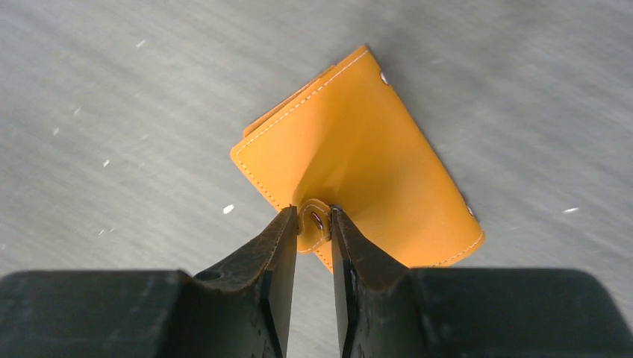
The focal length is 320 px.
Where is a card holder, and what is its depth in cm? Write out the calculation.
Pixel: (366, 149)
Edge pixels: (300, 226), (428, 142)
Size in the image = √((428 - 300)² + (226 - 142)²) = 153 px
Real size ≈ 6.9 cm
Depth = focal length × real size / size in the image = 320 × 6.9 / 153 = 14.4 cm
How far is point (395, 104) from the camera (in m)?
0.138
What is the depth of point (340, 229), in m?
0.123
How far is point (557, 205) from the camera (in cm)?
14.9
